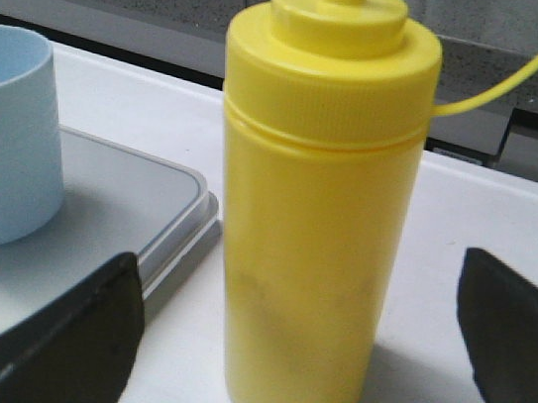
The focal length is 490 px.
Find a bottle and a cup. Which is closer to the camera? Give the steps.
Bottle: pixel (324, 205), depth ≈ 13.0 cm
Cup: pixel (17, 135), depth ≈ 20.1 cm
Compare the depths: 13.0 < 20.1
Answer: bottle
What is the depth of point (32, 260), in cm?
22.3
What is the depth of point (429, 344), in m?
0.246
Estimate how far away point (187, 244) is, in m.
0.263
